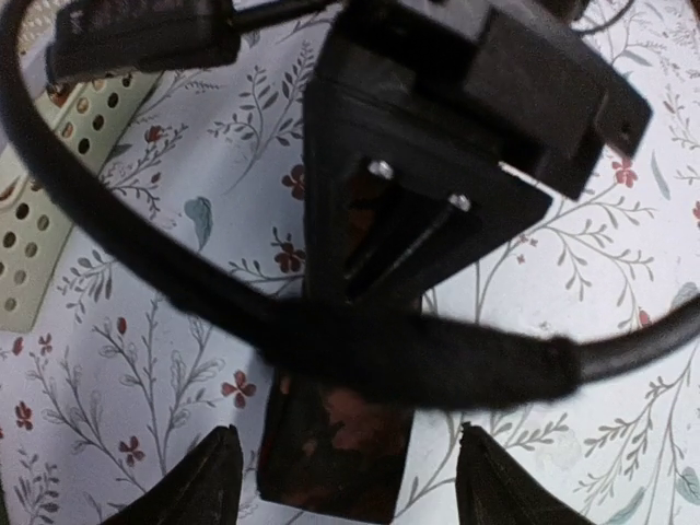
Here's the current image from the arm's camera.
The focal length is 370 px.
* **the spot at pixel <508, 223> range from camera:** 3.5 inches
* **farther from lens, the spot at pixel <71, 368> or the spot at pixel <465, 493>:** The spot at pixel <71, 368>
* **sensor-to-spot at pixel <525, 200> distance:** 3.3 inches
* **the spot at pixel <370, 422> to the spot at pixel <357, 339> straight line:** 1.1 inches
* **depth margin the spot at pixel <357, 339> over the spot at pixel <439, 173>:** 1.5 inches
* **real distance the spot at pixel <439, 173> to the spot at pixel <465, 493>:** 3.3 inches
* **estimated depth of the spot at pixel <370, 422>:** 4.3 inches
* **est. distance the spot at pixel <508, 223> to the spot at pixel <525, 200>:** 0.3 inches
